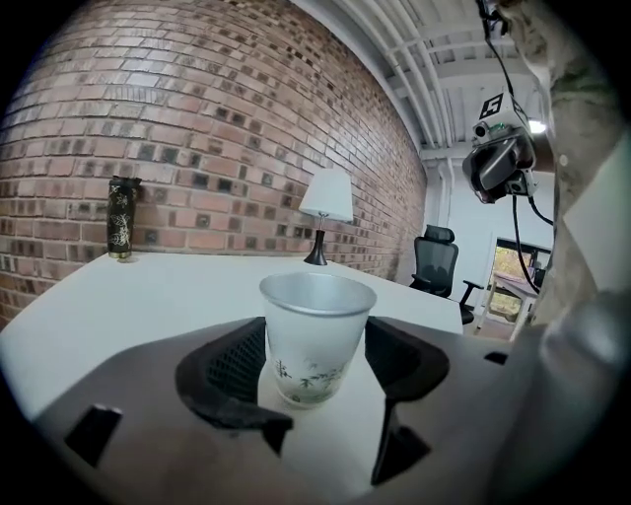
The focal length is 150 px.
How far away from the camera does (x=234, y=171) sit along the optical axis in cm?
42.3

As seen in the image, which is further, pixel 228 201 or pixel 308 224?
pixel 308 224

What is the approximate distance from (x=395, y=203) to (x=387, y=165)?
402 mm

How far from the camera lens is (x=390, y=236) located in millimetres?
1408

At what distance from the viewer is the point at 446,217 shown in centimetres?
216.6

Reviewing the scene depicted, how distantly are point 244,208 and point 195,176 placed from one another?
188 millimetres

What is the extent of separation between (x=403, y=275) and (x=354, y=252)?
1.606 meters

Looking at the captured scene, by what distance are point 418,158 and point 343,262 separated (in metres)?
2.325

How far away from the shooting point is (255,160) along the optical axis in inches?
18.17

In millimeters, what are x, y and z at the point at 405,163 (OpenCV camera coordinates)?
(1049, -1014, 1455)

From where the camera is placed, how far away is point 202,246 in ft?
1.330

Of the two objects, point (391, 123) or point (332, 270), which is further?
point (391, 123)

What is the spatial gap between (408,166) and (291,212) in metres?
1.801

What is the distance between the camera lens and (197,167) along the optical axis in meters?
0.345

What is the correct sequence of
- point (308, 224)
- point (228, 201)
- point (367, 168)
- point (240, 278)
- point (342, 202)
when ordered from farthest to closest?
point (367, 168) > point (308, 224) > point (342, 202) > point (228, 201) > point (240, 278)

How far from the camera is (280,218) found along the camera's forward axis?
57.8 cm

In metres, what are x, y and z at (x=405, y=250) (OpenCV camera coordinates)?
(1.254, 0.012, 1.911)

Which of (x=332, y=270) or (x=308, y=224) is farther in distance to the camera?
(x=308, y=224)

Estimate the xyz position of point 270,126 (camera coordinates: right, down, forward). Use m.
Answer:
(-0.174, -0.467, 0.459)

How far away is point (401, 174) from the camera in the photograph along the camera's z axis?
1391 millimetres

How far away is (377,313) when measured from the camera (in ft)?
0.799

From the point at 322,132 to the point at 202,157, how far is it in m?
0.553

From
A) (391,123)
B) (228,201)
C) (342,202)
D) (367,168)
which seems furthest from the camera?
(391,123)
